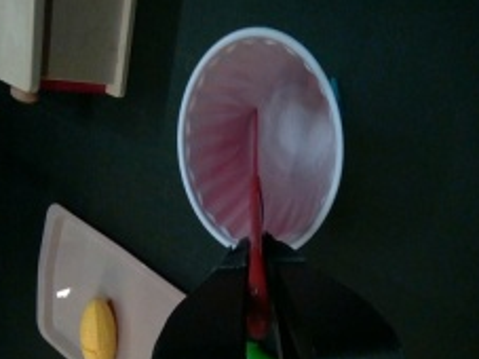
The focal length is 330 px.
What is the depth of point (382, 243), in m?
0.274
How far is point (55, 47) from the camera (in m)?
0.260
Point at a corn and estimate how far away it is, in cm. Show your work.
Location: (98, 324)
Edges: (81, 338), (115, 338)
Size in pixels = 115 - 81 = 34 px
Real size ≈ 3.6 cm
Distance from the camera = focal length × real size / size in pixels = 330 × 3.6 / 34 = 34.9 cm
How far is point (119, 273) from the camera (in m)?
0.377
